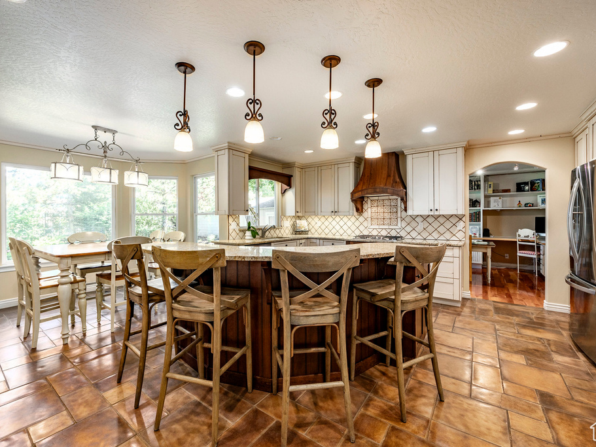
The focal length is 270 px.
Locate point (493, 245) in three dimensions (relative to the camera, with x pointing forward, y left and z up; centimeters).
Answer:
(588, -402, -46)

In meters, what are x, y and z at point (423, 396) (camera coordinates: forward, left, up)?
(1.97, -0.87, -1.21)

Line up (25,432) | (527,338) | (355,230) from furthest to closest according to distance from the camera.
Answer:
(355,230) > (527,338) > (25,432)

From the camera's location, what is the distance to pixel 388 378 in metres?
2.19

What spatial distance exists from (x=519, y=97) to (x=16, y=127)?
5679 millimetres

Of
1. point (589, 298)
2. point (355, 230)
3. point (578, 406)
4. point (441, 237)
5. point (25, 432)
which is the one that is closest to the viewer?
point (25, 432)

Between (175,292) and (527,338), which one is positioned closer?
(175,292)

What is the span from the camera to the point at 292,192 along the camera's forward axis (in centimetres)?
571

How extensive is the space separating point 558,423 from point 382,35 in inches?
103

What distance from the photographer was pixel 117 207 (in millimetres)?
4908

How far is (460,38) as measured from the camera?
1.81 metres

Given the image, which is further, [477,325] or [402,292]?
[477,325]

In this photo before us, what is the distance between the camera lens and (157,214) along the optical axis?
5268 millimetres

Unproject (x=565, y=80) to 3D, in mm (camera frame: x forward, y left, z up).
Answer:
(2403, -2218, 1189)

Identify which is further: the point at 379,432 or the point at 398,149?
the point at 398,149

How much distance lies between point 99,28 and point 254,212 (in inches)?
149

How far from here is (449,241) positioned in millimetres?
4498

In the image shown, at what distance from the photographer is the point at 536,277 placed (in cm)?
620

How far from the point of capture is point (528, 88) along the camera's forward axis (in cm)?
252

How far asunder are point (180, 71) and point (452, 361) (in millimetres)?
3309

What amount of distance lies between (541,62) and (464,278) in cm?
335

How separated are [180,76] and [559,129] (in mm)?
4581

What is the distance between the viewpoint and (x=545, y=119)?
3.35m
